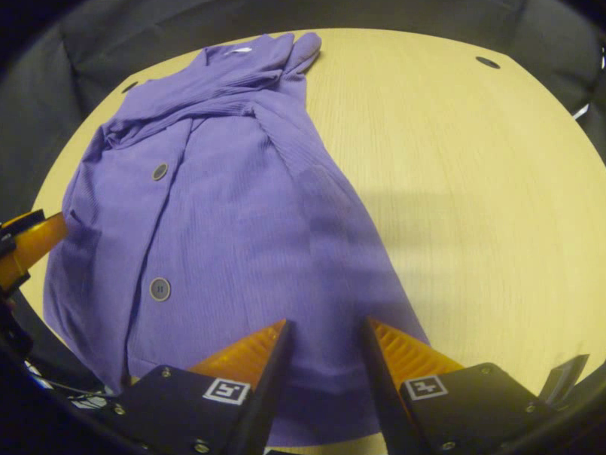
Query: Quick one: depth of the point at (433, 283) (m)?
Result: 0.147 metres.
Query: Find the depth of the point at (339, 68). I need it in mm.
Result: 273 millimetres.
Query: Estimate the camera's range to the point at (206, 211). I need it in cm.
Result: 19.0 centimetres.
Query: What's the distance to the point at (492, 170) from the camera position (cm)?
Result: 17.1 centimetres.
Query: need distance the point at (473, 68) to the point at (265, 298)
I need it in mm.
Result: 485 millimetres.
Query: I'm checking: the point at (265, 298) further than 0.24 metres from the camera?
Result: No.
